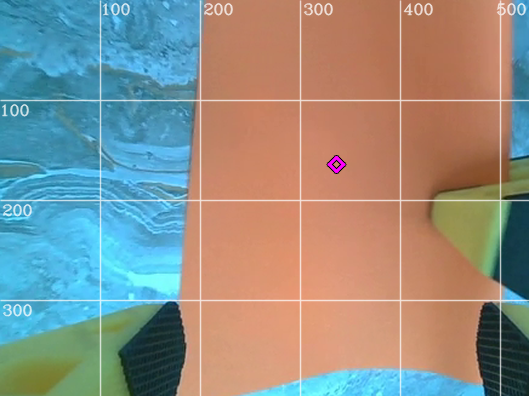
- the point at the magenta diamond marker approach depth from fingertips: 128 mm
